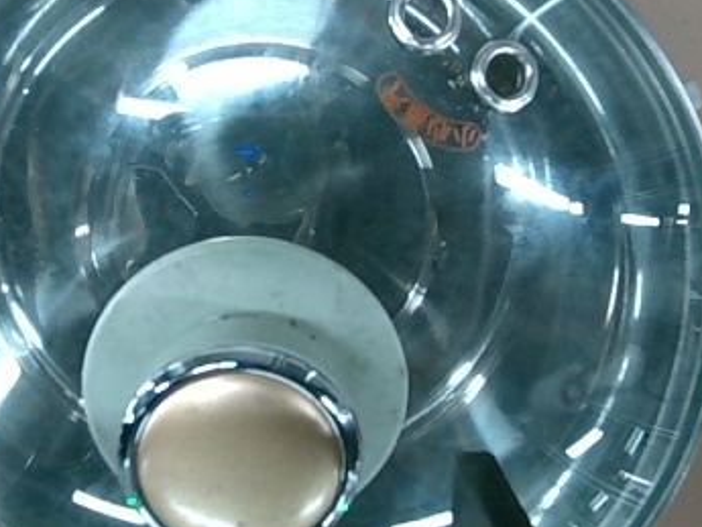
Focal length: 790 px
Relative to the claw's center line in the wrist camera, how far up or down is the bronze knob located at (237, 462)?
1.1 centimetres up
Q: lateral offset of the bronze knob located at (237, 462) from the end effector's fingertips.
0.4 centimetres to the right
